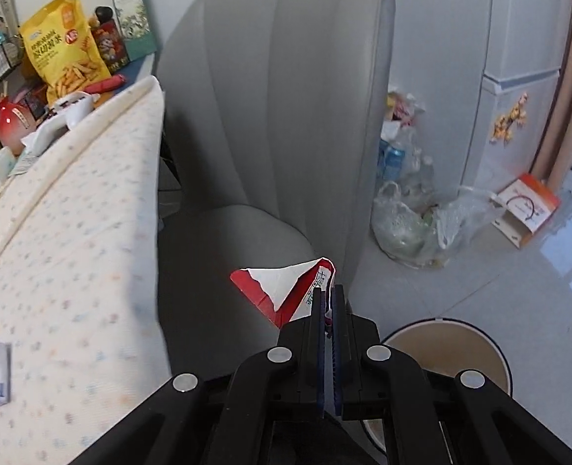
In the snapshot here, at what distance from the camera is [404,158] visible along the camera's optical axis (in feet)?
2.81

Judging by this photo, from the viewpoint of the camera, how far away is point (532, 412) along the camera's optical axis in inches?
20.86

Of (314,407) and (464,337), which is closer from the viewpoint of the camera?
(314,407)

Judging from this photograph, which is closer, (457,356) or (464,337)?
(464,337)

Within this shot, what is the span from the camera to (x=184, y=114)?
529 millimetres

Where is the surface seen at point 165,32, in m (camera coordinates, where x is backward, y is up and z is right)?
(-0.703, 0.577, -0.379)

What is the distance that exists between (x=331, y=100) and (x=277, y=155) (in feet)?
0.66

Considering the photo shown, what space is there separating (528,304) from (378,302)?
0.52 m

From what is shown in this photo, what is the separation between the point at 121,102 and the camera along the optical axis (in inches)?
14.81

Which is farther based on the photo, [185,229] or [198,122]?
[185,229]

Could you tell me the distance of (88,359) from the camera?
150mm

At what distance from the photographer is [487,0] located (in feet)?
1.38

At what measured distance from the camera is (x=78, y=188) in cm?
28.2

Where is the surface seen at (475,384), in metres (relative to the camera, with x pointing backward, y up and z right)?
(-0.059, -0.040, 0.047)

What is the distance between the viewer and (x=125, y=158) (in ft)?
0.97

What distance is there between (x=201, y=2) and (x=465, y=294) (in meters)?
1.04

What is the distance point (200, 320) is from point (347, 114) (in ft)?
1.31

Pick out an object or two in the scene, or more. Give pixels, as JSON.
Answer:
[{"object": "yellow snack bag", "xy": [63, 45]}]
